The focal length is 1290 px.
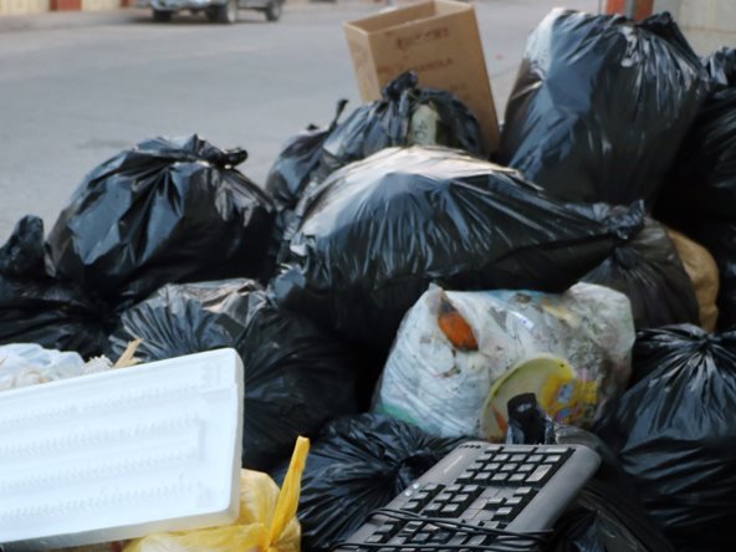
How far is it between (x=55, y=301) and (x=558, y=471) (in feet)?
5.17

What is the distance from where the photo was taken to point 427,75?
4.14 metres

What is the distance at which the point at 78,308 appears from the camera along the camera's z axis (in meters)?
2.87

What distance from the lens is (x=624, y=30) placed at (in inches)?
142

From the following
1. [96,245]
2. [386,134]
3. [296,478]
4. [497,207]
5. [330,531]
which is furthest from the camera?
[386,134]

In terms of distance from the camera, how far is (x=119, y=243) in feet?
9.89

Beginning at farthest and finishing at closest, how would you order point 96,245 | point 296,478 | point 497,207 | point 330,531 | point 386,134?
point 386,134
point 96,245
point 497,207
point 330,531
point 296,478

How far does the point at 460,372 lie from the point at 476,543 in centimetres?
101

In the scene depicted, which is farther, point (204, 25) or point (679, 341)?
point (204, 25)

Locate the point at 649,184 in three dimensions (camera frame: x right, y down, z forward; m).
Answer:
(0.73, -0.23, 3.49)

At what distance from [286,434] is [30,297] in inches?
28.7

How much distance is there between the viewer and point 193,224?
3.03m

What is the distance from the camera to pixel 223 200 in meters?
3.12

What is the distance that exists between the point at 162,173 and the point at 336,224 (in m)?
0.68

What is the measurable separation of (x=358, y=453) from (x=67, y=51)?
46.3 ft

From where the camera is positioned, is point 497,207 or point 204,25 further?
point 204,25

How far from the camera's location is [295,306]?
2.62 meters

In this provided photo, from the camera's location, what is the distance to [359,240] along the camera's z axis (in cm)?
256

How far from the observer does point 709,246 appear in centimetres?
372

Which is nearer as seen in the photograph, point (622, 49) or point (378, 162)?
point (378, 162)

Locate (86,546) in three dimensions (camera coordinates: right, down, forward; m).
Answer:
(-0.38, 0.37, 1.73)

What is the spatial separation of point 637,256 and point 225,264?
0.96 metres

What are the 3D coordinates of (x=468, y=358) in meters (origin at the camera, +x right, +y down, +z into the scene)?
(0.18, 0.15, 2.38)
